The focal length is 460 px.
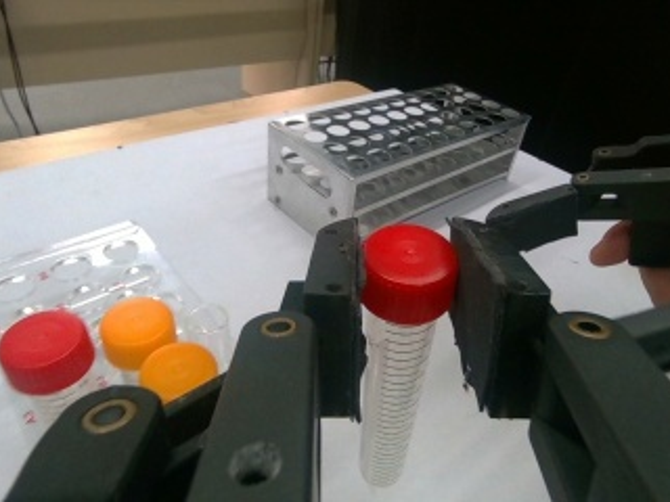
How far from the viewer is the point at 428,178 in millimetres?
382

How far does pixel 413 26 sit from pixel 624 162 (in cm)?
132.0

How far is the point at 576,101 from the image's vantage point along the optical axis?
103.8 cm

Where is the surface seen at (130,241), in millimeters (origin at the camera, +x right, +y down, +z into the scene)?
(-107, -5, 244)

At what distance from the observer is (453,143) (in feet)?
1.230

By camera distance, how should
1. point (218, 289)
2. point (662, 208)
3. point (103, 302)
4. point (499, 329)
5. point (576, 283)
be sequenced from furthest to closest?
point (576, 283) → point (218, 289) → point (103, 302) → point (662, 208) → point (499, 329)

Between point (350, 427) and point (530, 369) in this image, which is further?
point (350, 427)

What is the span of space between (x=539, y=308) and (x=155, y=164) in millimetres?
433

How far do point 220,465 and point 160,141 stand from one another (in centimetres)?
48.3

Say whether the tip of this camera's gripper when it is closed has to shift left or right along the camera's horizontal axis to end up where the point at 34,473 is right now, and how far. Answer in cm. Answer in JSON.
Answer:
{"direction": "left", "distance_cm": 4.6}

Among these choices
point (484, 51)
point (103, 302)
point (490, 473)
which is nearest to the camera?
point (103, 302)

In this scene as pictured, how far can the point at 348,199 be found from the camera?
12.78 inches

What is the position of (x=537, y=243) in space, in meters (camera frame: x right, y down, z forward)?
(0.088, -0.003, 0.194)

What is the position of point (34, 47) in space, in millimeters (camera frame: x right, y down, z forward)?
(-855, -582, 1331)

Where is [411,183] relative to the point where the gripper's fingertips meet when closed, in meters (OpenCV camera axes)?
(0.047, -0.057, 0.258)

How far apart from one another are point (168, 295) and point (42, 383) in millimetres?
102

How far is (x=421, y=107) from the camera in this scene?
42.9 centimetres

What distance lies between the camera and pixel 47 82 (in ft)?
4.588

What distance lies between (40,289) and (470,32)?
4.175 feet

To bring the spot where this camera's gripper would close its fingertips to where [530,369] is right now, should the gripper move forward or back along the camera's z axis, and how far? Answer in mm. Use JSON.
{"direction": "back", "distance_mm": 37}

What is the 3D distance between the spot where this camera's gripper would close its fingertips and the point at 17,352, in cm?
10.0

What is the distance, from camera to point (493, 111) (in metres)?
0.441

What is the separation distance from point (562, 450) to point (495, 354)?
0.054 feet

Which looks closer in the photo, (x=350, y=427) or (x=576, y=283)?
(x=350, y=427)

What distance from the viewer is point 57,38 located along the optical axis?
1.351 m

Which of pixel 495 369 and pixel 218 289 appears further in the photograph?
pixel 218 289

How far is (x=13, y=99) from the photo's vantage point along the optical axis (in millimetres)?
1373
